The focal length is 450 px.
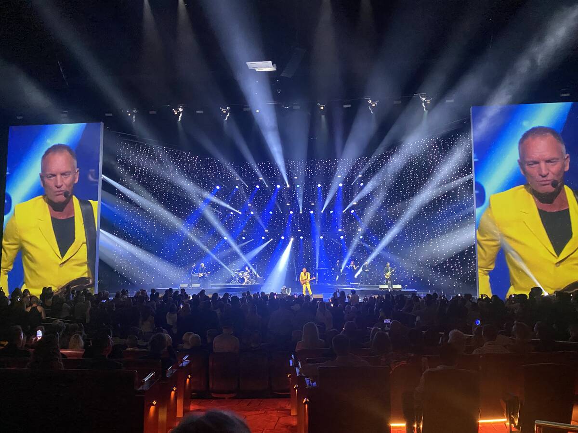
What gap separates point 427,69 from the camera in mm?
11664

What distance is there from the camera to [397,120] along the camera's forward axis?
1438cm

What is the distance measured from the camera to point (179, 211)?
21.7 m

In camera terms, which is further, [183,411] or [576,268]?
[576,268]

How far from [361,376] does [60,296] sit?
1127 cm

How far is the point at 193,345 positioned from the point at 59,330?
1933 mm

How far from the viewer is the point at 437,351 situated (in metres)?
5.44

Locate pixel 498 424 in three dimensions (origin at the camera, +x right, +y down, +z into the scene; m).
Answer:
(2.28, 2.26, 4.88)

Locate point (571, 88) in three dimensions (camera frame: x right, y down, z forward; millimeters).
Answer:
(7979, -3632, 12688)

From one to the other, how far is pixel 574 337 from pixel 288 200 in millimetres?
20589

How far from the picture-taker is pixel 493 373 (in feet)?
14.6

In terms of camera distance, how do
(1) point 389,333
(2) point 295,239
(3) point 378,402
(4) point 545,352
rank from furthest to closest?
(2) point 295,239, (1) point 389,333, (4) point 545,352, (3) point 378,402

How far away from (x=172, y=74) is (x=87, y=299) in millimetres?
6079

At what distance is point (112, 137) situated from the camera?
16719mm

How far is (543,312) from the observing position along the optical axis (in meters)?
7.68

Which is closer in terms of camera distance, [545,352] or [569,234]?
[545,352]

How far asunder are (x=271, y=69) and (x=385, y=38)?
2.80 meters

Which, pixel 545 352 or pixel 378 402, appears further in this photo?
pixel 545 352

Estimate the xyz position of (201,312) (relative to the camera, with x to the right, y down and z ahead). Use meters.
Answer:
(-1.61, 1.78, 8.26)

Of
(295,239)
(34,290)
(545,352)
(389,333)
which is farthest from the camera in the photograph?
(295,239)

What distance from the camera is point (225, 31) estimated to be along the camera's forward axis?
33.2ft

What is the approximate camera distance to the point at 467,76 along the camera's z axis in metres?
12.1

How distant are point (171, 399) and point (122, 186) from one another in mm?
15348
